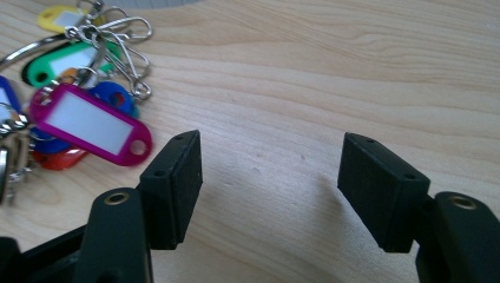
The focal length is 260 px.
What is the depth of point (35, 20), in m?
0.168
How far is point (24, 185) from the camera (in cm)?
11.4
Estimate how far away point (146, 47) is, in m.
0.155
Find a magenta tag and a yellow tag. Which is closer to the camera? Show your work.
Magenta tag: at (70, 114), depth ~ 10.1 cm
Yellow tag: at (59, 15), depth ~ 16.8 cm
Comparison: 10.1 < 16.8
Answer: magenta tag
